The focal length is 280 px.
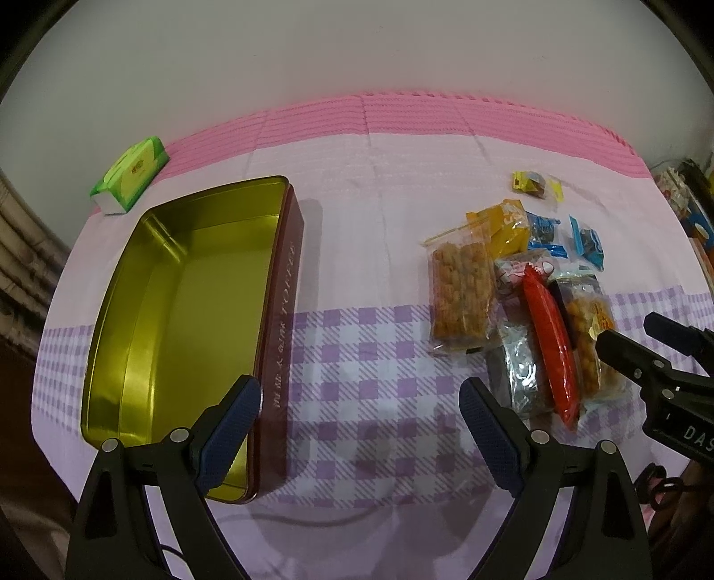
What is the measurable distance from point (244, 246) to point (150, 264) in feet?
0.368

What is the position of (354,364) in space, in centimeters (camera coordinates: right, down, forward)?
(-0.2, 4.2, 18.0)

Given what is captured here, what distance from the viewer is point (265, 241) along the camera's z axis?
0.772ft

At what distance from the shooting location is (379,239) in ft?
0.742

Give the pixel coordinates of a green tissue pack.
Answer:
(132, 178)

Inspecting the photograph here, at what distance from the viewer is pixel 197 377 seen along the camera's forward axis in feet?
0.603

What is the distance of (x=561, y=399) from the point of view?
0.122m

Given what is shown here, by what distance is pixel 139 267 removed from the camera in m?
0.209

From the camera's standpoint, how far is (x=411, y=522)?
0.422 ft

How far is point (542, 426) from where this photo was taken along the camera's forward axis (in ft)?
0.473

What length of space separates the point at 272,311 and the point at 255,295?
0.063m

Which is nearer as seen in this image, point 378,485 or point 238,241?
point 378,485

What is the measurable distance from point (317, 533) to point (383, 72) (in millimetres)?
563

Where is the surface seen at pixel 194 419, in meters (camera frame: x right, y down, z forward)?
(-0.125, 0.090, 0.169)

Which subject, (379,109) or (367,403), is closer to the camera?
(367,403)

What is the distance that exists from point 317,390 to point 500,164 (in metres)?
0.312

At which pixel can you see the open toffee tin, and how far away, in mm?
(187, 312), 211 mm

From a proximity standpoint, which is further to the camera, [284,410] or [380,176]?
[380,176]

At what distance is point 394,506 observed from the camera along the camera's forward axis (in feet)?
0.443
